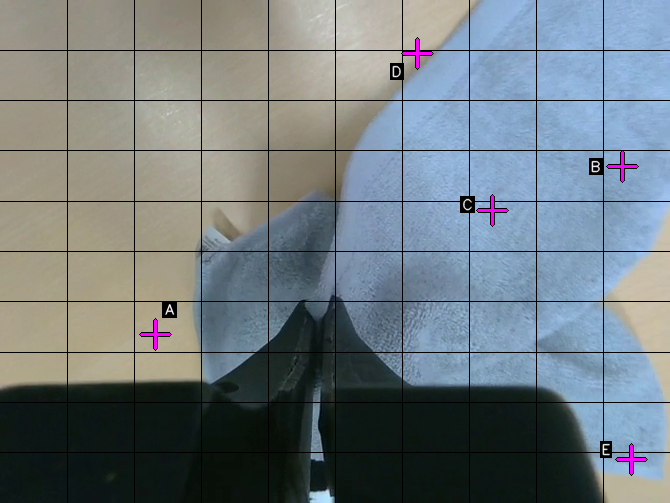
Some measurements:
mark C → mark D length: 7.0 centimetres
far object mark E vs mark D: mark E
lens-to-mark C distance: 16.8 centimetres
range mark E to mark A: 24.7 centimetres
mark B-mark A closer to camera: mark B
